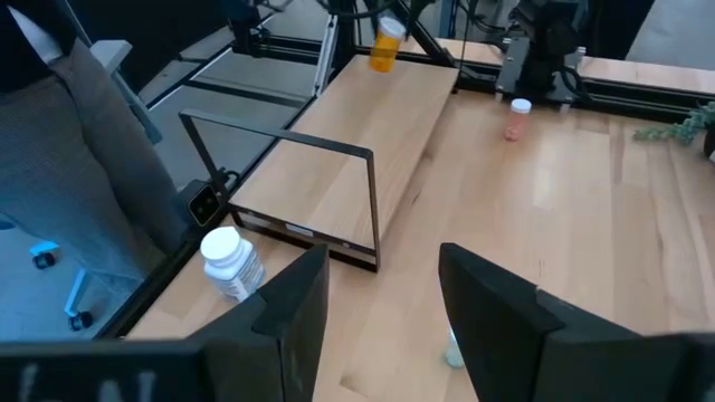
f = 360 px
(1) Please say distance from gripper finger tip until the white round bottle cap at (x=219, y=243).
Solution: Approx. 29.3 centimeters
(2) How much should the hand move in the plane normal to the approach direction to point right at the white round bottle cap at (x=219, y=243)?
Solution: 14.8 centimeters to the left / 11.4 centimeters down
